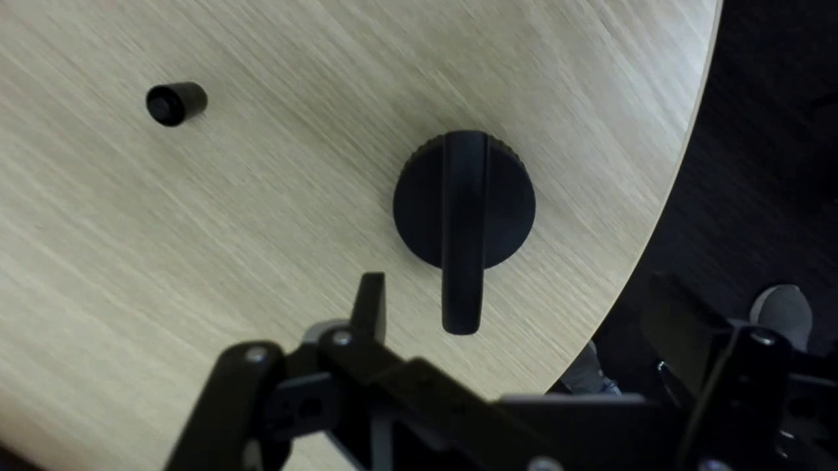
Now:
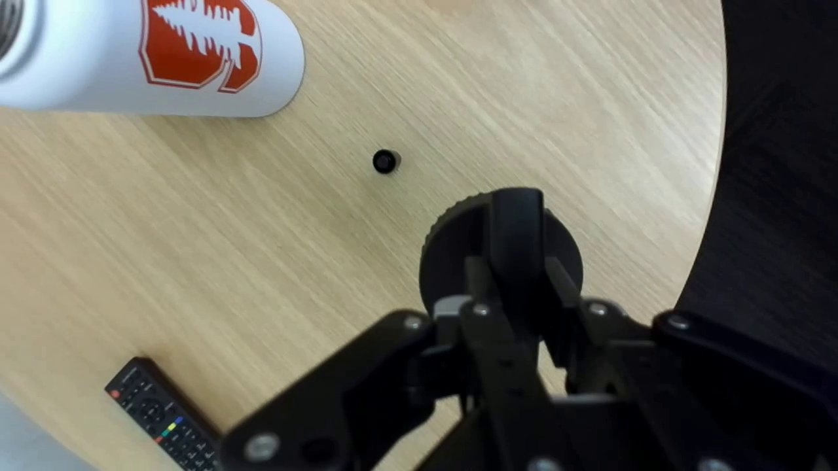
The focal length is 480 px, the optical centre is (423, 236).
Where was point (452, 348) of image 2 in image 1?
on the gripper
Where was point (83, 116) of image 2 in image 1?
out of view
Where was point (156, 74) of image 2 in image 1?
out of view
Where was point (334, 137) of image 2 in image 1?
[87, 55]
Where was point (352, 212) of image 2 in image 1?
[143, 179]
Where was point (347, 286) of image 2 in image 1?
[157, 284]
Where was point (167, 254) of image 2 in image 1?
out of view
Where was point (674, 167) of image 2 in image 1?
[628, 123]
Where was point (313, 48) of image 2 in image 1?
out of view
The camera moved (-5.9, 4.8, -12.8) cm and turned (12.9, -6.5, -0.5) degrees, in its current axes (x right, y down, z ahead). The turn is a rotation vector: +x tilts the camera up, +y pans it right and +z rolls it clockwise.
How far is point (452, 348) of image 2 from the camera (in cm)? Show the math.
In image 1: it moves with the camera, so can't triangulate
Depth: about 12.0 cm
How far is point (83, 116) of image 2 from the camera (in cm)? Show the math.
In image 1: out of view, so can't triangulate
Depth: about 42.2 cm
